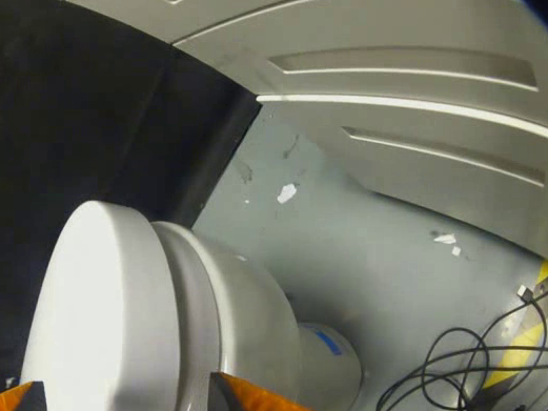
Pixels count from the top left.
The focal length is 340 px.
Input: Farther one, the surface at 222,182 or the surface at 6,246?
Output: surface at 222,182
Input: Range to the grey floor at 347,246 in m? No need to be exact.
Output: 0.71
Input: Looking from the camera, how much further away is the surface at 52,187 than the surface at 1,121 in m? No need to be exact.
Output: 0.17
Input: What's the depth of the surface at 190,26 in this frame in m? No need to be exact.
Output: 0.28
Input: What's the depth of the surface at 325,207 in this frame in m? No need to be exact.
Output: 0.80
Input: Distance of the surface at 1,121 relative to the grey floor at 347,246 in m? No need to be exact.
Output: 0.97
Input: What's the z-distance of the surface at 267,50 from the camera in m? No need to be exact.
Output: 0.30
